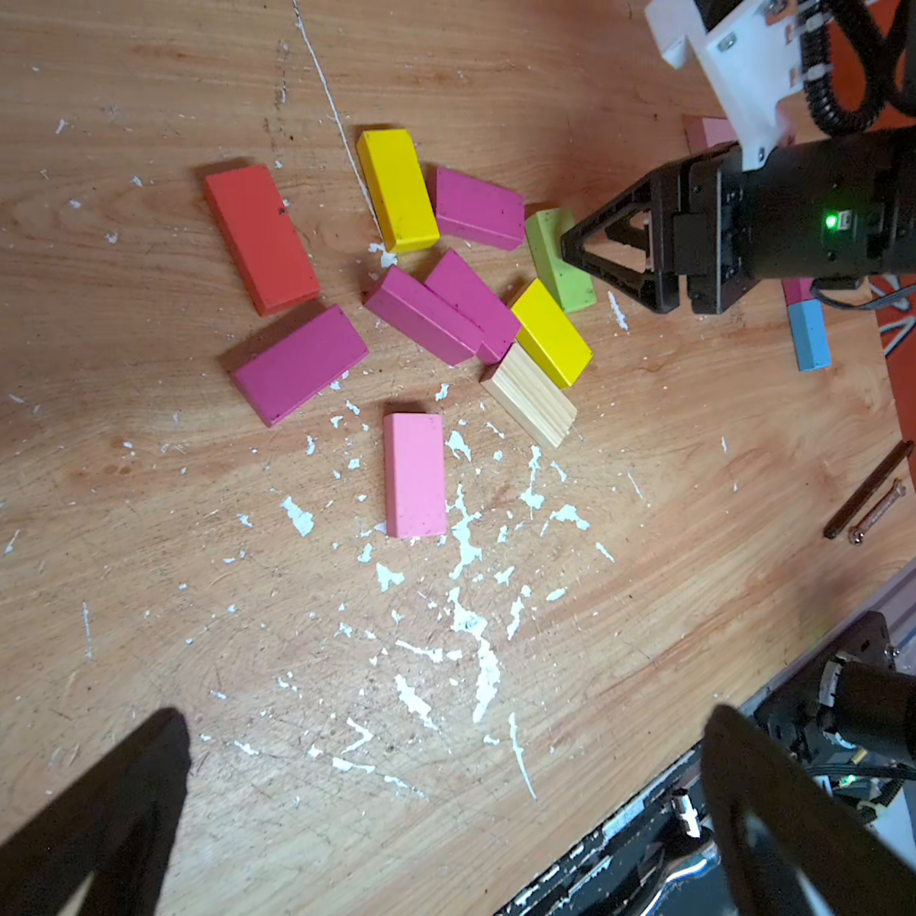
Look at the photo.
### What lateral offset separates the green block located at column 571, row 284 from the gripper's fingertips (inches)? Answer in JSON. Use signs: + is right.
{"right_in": 3.2}

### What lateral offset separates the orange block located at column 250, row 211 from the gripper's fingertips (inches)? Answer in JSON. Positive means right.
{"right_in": -3.5}

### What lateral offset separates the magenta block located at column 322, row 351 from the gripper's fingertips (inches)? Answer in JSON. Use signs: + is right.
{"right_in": -2.3}

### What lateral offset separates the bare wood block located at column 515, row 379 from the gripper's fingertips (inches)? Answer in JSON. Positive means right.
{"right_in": 1.6}

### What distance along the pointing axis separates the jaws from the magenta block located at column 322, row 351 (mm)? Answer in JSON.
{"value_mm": 177}

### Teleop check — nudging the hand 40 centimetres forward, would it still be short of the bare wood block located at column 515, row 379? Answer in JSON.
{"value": false}

